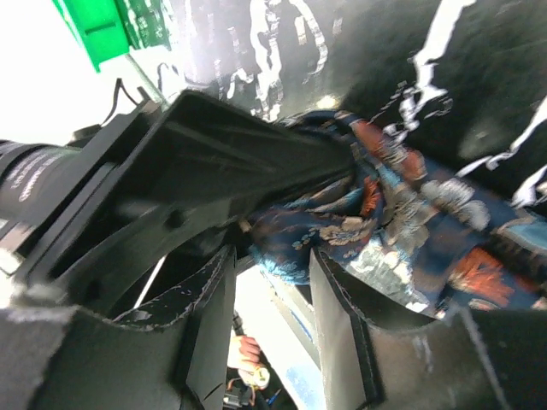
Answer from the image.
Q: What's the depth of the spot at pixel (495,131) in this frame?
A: 9.5 centimeters
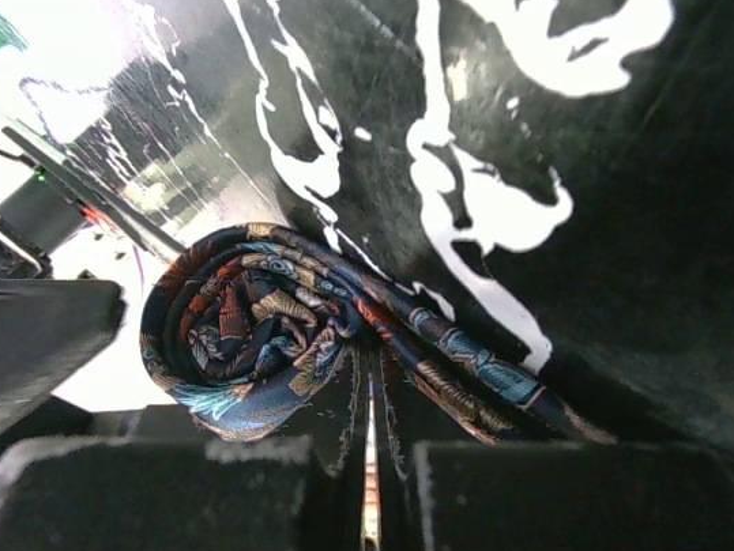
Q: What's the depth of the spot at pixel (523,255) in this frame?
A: 7.3 centimeters
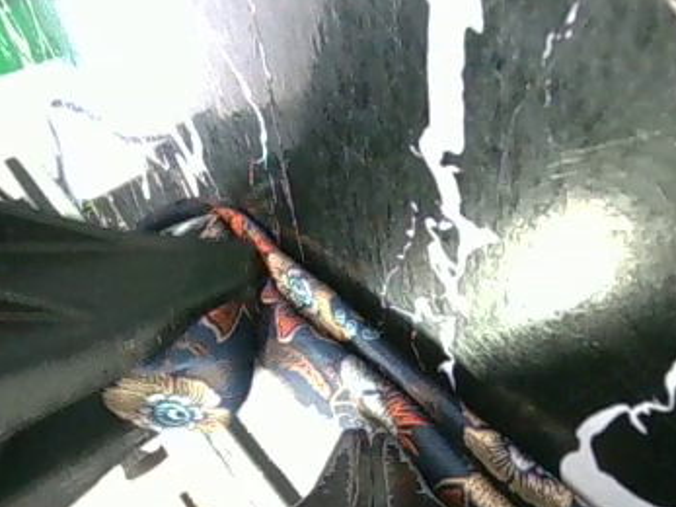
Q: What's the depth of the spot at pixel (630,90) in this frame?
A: 6.1 centimeters
